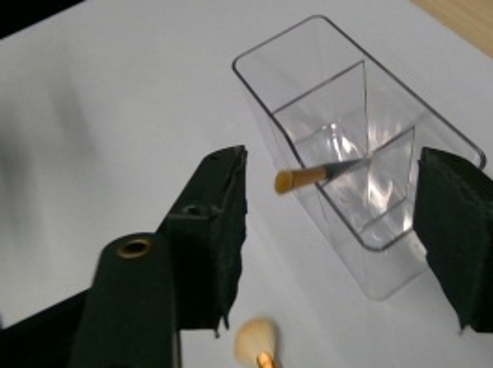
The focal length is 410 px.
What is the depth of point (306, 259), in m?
0.258
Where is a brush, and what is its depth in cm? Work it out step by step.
Pixel: (255, 339)
Edge pixels: (235, 342), (274, 342)
Apparent span = 274 - 235 = 39 px
Actual span ≈ 2.3 cm
Distance = focal length * actual span / apparent span = 410 * 2.3 / 39 = 24.2 cm
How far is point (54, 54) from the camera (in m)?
0.432
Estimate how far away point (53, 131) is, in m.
0.369
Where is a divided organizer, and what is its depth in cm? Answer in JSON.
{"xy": [337, 110], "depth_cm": 22.9}
